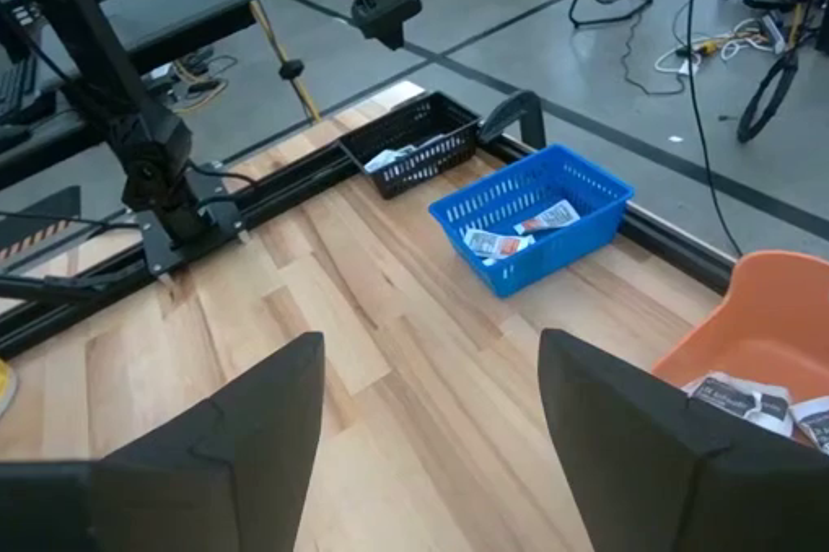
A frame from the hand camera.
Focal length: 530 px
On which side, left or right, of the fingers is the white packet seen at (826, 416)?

right

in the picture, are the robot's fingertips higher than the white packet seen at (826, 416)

yes

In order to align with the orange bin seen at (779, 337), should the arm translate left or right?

right

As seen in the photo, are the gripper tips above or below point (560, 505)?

above

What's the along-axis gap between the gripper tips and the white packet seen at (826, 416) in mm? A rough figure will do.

179

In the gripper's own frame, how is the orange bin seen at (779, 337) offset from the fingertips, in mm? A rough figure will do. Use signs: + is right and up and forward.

267, -124, 231

